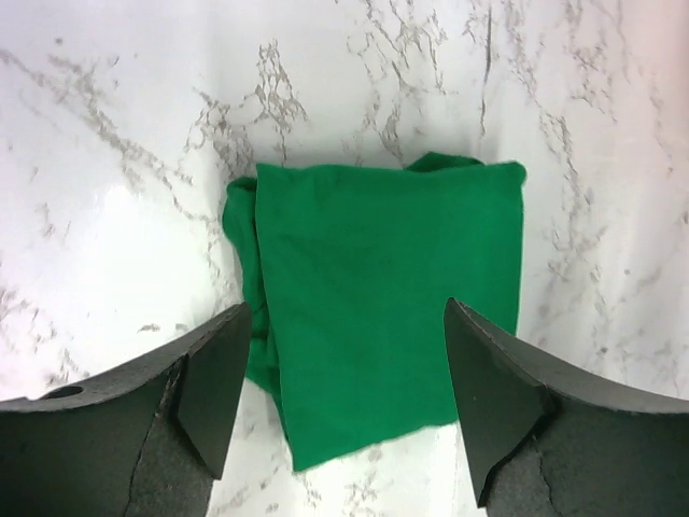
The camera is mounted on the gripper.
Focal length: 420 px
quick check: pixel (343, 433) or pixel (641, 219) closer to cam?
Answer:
Pixel (343, 433).
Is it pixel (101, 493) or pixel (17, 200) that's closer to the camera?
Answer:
Pixel (101, 493).
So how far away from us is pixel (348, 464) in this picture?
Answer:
352 millimeters.
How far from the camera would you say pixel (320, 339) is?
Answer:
275 millimeters.
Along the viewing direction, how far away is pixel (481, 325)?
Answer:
118 millimeters.
